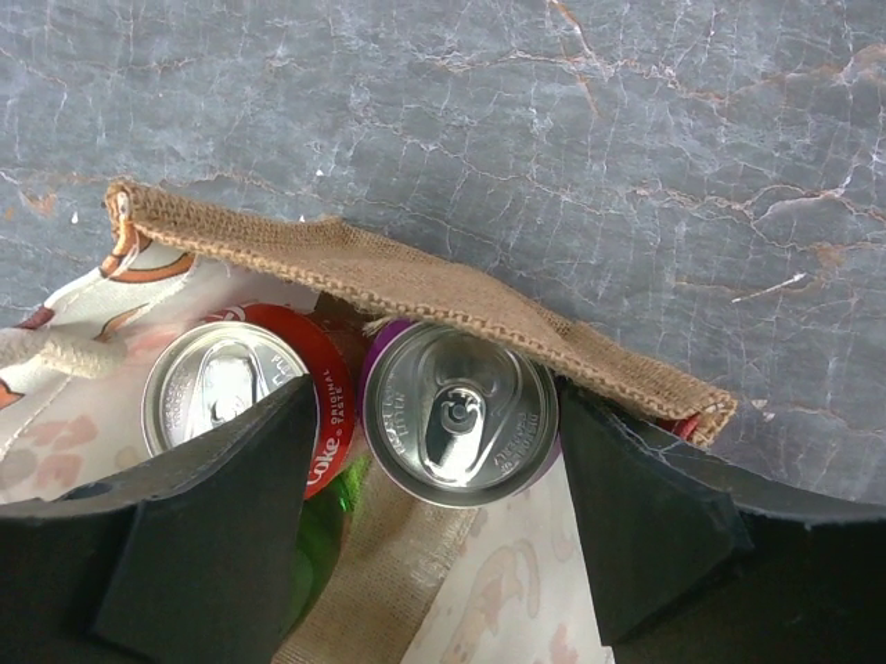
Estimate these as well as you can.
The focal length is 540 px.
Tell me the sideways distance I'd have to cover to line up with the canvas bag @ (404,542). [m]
0.017 m to the left.
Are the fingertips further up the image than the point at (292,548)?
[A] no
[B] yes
B
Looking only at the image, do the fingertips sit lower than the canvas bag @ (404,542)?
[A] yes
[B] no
B
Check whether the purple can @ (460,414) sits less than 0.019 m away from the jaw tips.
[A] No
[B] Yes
B
